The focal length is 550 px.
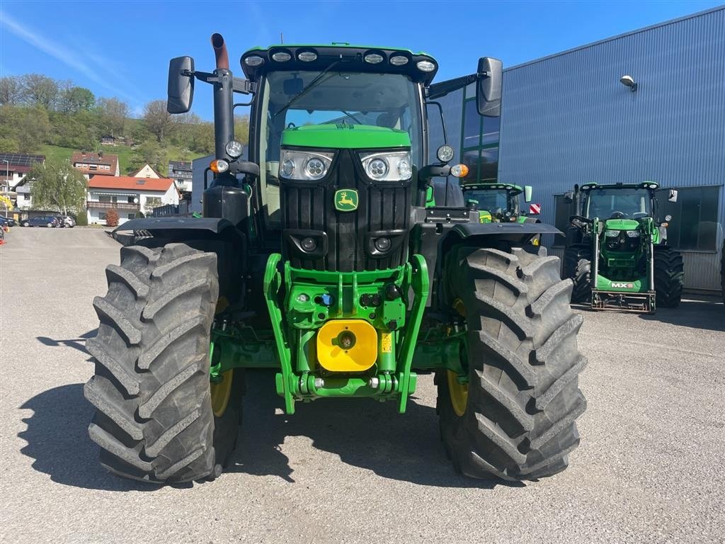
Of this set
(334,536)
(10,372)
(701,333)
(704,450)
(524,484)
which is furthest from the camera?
(701,333)

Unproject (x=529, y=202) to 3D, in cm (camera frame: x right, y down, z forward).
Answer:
(450, -188, 1492)

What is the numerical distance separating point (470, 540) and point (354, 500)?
68 centimetres

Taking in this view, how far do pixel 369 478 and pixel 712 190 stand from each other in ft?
49.5

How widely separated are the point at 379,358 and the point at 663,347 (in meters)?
6.04

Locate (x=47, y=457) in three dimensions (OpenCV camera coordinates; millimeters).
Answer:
(-2033, 1198, 3562)

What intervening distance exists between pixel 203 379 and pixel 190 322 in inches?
12.2

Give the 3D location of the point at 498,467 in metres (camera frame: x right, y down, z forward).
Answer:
(0.73, 1.05, 2.98)

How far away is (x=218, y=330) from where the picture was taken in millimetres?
3352

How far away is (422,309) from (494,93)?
1.78m

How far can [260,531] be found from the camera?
273 centimetres

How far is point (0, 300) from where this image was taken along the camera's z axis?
10.7 meters

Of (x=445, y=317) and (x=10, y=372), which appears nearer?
(x=445, y=317)

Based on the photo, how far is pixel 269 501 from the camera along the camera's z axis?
3018 mm

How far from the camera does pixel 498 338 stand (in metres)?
2.93

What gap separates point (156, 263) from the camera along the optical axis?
119 inches

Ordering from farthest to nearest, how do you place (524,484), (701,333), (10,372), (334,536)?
(701,333)
(10,372)
(524,484)
(334,536)

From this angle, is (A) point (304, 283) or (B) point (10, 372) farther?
(B) point (10, 372)

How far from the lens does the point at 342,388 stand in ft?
9.77

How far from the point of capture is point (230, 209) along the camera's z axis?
3732 millimetres

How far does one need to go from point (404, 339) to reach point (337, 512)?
974 mm

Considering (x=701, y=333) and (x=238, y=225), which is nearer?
(x=238, y=225)

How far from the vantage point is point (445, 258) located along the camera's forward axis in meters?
3.67
